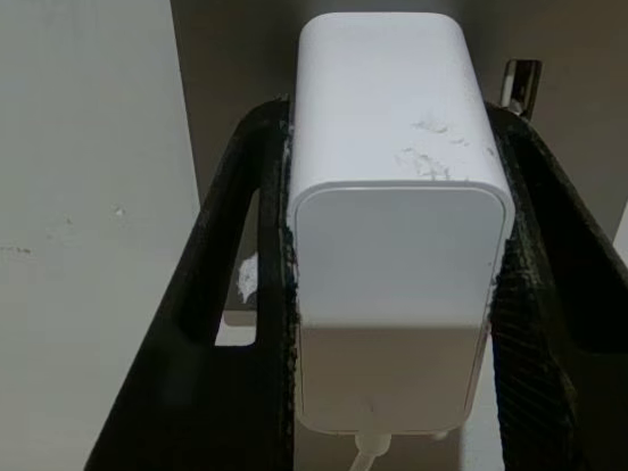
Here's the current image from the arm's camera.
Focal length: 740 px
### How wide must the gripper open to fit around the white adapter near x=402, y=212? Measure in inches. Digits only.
1.1

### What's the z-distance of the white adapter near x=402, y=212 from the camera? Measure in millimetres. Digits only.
99

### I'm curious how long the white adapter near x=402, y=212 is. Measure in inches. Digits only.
2.9

